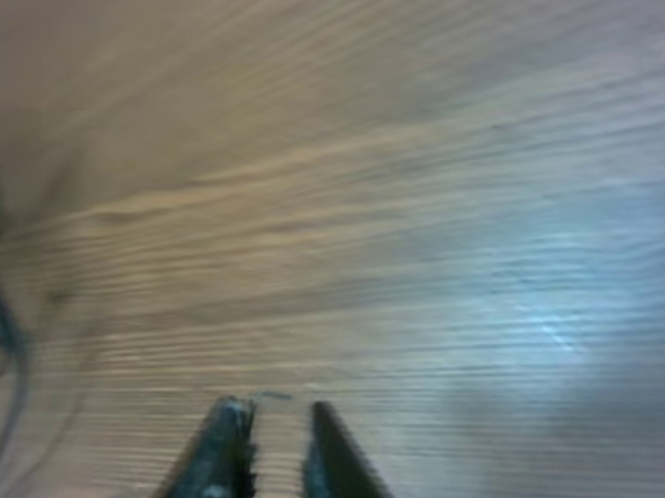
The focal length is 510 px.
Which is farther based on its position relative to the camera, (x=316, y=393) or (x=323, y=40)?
(x=323, y=40)

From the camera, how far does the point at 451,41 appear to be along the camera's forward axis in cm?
23.8

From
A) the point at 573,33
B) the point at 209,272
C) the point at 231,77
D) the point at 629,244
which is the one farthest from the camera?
the point at 231,77

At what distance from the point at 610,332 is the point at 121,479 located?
237mm

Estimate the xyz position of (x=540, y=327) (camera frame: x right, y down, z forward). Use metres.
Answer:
(0.077, 0.029, 0.198)

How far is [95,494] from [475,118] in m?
0.27

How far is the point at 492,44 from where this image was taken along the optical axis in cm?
22.9

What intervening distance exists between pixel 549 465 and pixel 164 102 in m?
0.27

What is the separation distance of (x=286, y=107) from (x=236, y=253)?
0.08 metres

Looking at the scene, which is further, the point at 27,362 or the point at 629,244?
the point at 27,362

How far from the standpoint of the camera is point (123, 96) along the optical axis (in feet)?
1.06

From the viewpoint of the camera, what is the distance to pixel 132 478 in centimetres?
25.6

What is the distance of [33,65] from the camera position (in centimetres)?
37.6

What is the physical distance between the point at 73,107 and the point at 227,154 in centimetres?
15.0

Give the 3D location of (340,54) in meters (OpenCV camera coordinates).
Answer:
(0.004, -0.100, 0.261)

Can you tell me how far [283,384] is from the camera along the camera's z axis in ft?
0.77

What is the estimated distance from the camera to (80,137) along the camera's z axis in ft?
1.09

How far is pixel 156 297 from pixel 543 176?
0.20 meters

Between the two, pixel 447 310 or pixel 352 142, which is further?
pixel 352 142

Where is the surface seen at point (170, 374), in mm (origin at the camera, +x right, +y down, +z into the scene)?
(-85, 65, 260)

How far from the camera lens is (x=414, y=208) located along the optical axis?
8.96 inches

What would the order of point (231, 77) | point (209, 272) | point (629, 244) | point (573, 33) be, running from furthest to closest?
point (231, 77), point (209, 272), point (573, 33), point (629, 244)

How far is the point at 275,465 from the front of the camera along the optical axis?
0.744 ft
